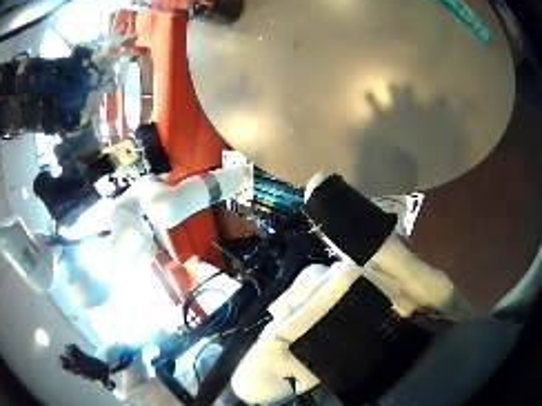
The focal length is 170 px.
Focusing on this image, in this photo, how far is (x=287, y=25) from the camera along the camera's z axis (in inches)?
8.96

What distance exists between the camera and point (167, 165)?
938 mm

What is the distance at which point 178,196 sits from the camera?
1.211 ft

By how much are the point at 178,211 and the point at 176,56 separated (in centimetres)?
90.7

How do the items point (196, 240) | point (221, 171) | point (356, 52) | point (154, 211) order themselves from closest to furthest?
point (356, 52) < point (154, 211) < point (221, 171) < point (196, 240)

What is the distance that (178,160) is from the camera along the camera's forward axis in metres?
1.040

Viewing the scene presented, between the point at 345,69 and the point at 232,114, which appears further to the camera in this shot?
the point at 232,114

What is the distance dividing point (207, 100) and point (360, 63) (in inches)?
16.50

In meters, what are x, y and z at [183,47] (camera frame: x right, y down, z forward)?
(-0.477, -0.859, 0.610)

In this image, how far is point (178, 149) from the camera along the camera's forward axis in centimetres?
98.8

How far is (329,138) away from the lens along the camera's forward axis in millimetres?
301

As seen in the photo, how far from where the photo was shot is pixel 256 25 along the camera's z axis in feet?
0.831

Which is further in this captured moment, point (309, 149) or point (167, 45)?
point (167, 45)

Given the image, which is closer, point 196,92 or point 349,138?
point 349,138

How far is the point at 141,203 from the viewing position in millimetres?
353

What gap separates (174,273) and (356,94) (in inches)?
111.84

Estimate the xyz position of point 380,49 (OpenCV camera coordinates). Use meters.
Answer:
(0.196, -0.244, 0.179)

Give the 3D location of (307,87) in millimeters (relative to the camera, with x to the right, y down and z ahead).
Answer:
(77, -219, 277)

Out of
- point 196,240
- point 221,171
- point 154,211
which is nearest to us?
point 154,211

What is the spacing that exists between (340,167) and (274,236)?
0.691ft

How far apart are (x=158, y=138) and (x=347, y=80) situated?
1.131 m

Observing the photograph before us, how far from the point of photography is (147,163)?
0.845 m

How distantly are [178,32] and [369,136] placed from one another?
3.587 ft
